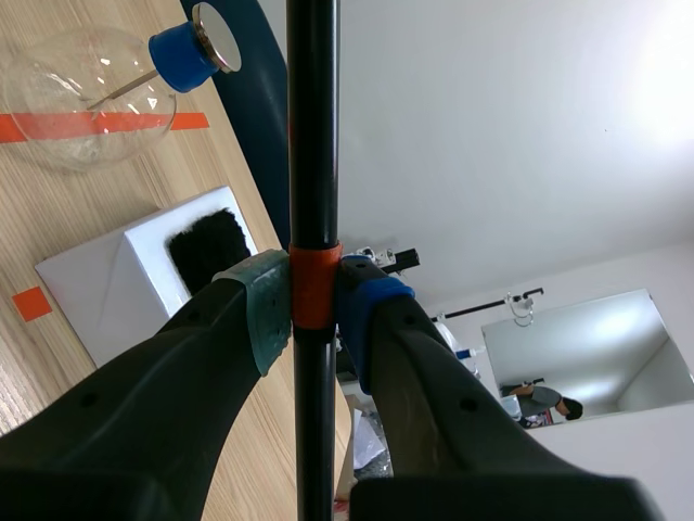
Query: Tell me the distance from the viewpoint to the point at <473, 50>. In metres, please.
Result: 1.28 metres
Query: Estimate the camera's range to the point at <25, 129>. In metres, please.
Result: 0.30 metres
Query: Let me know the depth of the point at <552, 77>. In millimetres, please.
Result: 1354 millimetres
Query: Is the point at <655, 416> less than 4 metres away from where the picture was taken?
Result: yes
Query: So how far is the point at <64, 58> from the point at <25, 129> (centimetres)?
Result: 6 centimetres
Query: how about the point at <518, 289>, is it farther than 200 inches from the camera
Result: no
